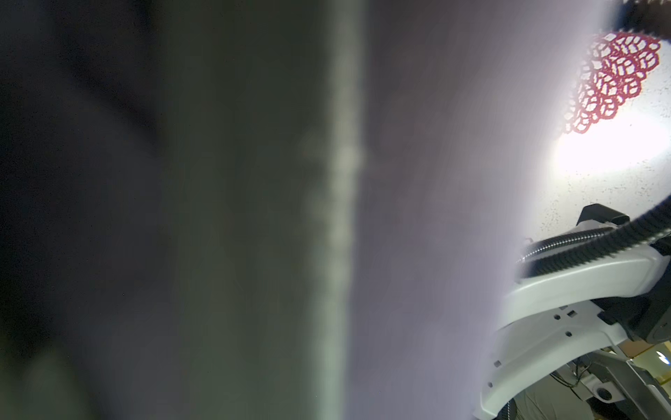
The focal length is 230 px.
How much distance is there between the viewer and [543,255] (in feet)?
0.256

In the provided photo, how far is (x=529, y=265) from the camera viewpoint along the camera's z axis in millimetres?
78
